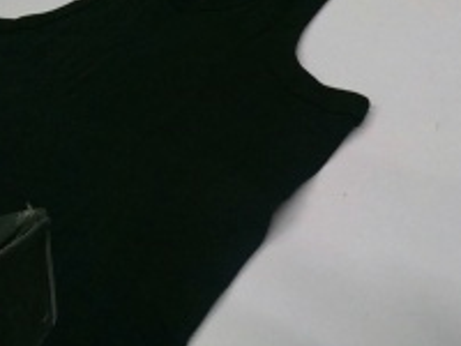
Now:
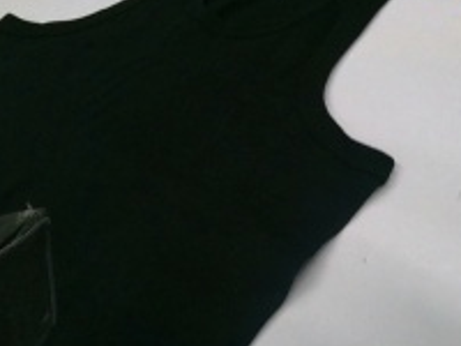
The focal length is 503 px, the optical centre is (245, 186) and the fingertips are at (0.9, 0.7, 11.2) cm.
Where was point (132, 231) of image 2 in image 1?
[107, 192]
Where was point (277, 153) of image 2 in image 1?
[252, 106]
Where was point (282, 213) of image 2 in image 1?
[258, 159]
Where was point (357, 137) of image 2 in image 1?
[332, 83]
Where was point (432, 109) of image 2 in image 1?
[405, 52]
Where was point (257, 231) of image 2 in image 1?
[233, 179]
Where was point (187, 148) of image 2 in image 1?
[161, 112]
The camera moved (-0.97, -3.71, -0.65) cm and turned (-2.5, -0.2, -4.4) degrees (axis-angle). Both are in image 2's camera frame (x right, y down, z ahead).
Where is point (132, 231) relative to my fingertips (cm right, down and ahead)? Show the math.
In image 1: (107, 192)
Lens distortion: small
With the camera's turn undone = (107, 192) rotated by (2.5, 0.2, 4.4) degrees = (110, 160)
Disparity in y = 160 - 231 = -71 px
Pixels from centre = 160 - 186 = -26 px
Depth = (focal length * move down - pixels from centre * move ahead) / disparity = (503 * (-3.71) - (-26) * (-0.65)) / (-71) = (-1866.13 - 16.9) / (-71) = -1883.03 / (-71) = 26.5 cm
Right of the camera = (x - centre x) * depth / focal length = (132 - 245) * 26.5 / 503 = -6.0 cm
Down from the camera = (y - centre y) * depth / focal length = (231 - 186) * 26.5 / 503 = 2.4 cm
From the fingertips = (right, down, depth) - fingertips = (-6.0, 2.4, 26.5) - (0.9, 0.7, 11.2) = (-6.9, 1.7, 15.3) cm
Between the fingers? no
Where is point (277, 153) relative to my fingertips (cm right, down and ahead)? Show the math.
In image 1: (252, 106)
Lens distortion: small
With the camera's turn undone = (252, 106) rotated by (2.5, 0.2, 4.4) degrees = (261, 84)
Disparity in y = 84 - 153 = -69 px
Pixels from centre = 84 - 186 = -102 px
Depth = (focal length * move down - pixels from centre * move ahead) / disparity = (503 * (-3.71) - (-102) * (-0.65)) / (-69) = (-1866.13 - 66.3) / (-69) = -1932.43 / (-69) = 28.0 cm
Right of the camera = (x - centre x) * depth / focal length = (277 - 245) * 28.0 / 503 = 1.8 cm
Down from the camera = (y - centre y) * depth / focal length = (153 - 186) * 28.0 / 503 = -1.8 cm
From the fingertips = (right, down, depth) - fingertips = (1.8, -1.8, 28.0) - (0.9, 0.7, 11.2) = (0.9, -2.5, 16.8) cm
Between the fingers? no
